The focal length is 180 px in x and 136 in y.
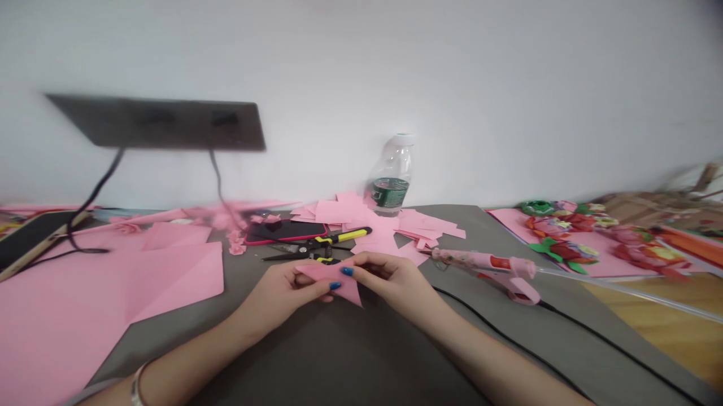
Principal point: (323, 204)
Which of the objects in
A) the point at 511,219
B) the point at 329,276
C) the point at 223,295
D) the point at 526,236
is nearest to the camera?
the point at 329,276

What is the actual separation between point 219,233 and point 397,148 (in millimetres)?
361

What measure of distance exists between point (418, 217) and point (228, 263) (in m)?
0.385

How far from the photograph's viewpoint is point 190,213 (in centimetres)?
34.6

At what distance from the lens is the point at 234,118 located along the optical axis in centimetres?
24.3

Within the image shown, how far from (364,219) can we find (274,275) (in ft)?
0.709

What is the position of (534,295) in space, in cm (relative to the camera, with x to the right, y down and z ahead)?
(27.0, 15.5, 22.5)

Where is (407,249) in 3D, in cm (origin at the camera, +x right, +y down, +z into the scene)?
(14.6, 10.6, 30.7)

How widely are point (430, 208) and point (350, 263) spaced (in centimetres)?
32.4

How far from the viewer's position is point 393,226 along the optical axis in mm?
343

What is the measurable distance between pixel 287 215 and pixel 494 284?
0.385 metres

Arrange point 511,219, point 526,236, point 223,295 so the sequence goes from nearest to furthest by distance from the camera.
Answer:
point 223,295 → point 526,236 → point 511,219

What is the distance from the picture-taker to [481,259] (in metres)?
0.225

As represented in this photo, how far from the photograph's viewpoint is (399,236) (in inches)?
13.16

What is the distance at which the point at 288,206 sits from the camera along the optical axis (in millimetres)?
404

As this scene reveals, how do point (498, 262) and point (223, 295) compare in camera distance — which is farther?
point (223, 295)

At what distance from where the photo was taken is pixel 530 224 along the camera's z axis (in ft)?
1.235

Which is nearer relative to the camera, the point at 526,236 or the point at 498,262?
the point at 498,262

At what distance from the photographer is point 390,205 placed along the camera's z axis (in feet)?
1.079

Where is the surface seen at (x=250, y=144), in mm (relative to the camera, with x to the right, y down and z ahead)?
(-115, -124, 277)

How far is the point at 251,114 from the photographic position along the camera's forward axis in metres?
0.240

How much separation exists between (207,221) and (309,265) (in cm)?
24.9
